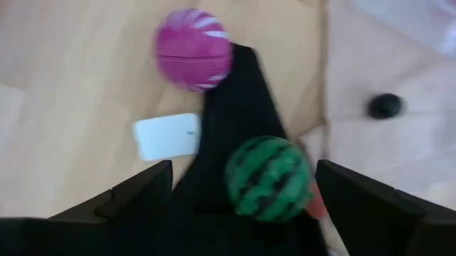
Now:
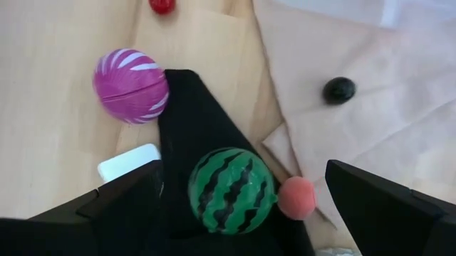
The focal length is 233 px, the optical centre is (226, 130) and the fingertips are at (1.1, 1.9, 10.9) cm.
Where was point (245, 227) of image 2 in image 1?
[281, 217]
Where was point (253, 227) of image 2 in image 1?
[286, 219]
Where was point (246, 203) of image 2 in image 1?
[287, 195]
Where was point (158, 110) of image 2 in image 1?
[216, 82]
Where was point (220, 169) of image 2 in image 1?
[271, 157]
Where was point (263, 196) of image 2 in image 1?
[303, 192]
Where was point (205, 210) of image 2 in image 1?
[247, 194]
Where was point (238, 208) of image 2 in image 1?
[281, 198]
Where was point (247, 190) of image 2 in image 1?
[291, 183]
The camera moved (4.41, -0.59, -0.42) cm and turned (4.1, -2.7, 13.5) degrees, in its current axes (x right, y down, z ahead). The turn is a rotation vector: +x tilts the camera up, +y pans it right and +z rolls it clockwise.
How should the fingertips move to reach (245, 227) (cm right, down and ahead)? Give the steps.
Match in image 1: (281, 217)
Lens distortion: small
With the camera's turn undone = (281, 217) rotated by (-4.1, 2.7, -13.5) degrees = (316, 220)
Parallax in x = 316 - 245 = 71 px
Pixels from centre = 316 - 226 = 90 px
Depth = (focal length × move right - pixels from centre × move ahead) / parallax = (233 × 4.41 - 90 × (-0.42)) / 71 = (1027.53 - (-37.8)) / 71 = 1065.33 / 71 = 15.0 cm
Right of the camera = (x - centre x) × depth / focal length = (245 - 226) × 15.0 / 233 = 1.2 cm
Down from the camera = (y - centre y) × depth / focal length = (227 - 130) × 15.0 / 233 = 6.2 cm
From the fingertips = (right, down, depth) - fingertips = (1.2, 6.2, 15.0) - (1.1, 1.9, 10.9) = (0.1, 4.3, 4.1) cm
Between the fingers? no
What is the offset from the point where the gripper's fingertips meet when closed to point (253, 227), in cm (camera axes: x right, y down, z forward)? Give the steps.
Match in image 1: (286, 219)
Lens distortion: small
With the camera's turn undone = (286, 219) rotated by (-4.1, 2.7, -13.5) degrees = (322, 221)
Parallax in x = 322 - 253 = 69 px
Pixels from centre = 322 - 226 = 96 px
Depth = (focal length × move right - pixels from centre × move ahead) / parallax = (233 × 4.41 - 96 × (-0.42)) / 69 = (1027.53 - (-40.32)) / 69 = 1067.85 / 69 = 15.5 cm
Right of the camera = (x - centre x) × depth / focal length = (253 - 226) × 15.5 / 233 = 1.8 cm
Down from the camera = (y - centre y) × depth / focal length = (227 - 130) × 15.5 / 233 = 6.5 cm
From the fingertips = (right, down, depth) - fingertips = (1.8, 6.5, 15.5) - (1.1, 1.9, 10.9) = (0.7, 4.6, 4.6) cm
Between the fingers? no
